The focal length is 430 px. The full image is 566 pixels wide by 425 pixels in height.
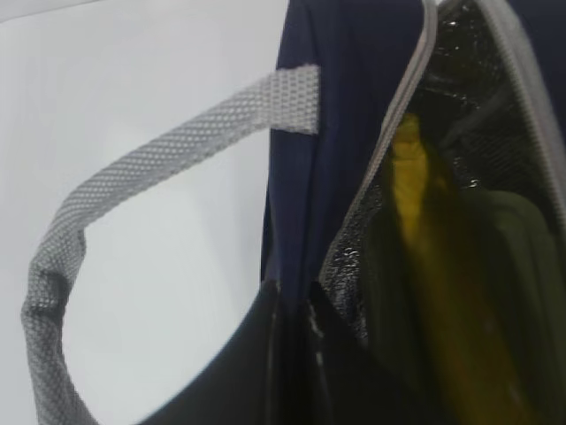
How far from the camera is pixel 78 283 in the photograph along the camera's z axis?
1.075 feet

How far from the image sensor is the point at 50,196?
35.0 cm

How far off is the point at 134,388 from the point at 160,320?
0.047m

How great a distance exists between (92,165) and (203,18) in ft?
0.513

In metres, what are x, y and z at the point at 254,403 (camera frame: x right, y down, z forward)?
(-0.004, 0.030, 0.065)

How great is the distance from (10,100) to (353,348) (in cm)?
40.4

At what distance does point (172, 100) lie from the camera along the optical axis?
1.180ft

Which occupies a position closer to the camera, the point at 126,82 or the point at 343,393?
the point at 343,393

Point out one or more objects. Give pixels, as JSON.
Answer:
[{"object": "yellow banana", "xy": [420, 213]}]

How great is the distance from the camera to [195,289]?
0.315 meters

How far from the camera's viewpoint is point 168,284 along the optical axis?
1.045 ft

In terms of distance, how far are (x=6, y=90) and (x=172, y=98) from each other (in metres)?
0.153

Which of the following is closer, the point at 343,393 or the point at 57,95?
the point at 343,393

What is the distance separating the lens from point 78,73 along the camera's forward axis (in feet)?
1.244

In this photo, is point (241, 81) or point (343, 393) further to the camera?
point (241, 81)

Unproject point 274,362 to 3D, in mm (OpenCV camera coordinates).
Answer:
(-2, 30, 80)

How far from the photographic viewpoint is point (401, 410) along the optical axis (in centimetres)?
6.4

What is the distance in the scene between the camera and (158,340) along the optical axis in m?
0.309
